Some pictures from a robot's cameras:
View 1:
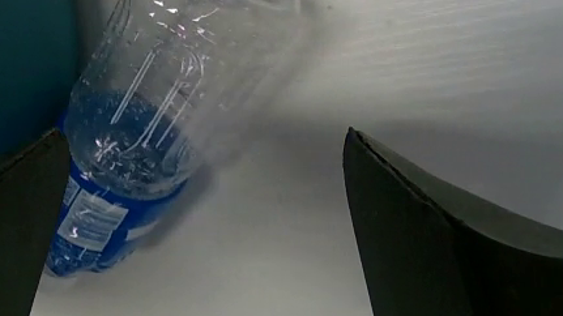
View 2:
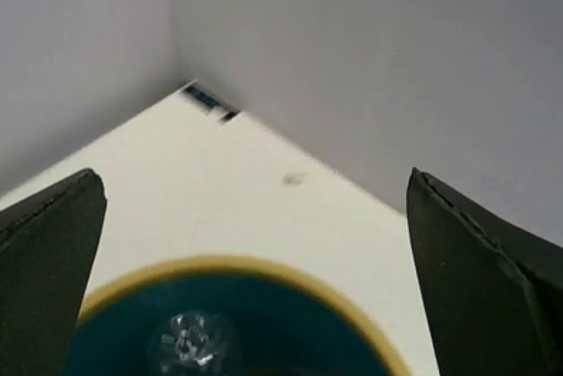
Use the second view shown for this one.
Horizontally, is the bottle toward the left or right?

Left

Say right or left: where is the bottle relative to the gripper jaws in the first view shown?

Left

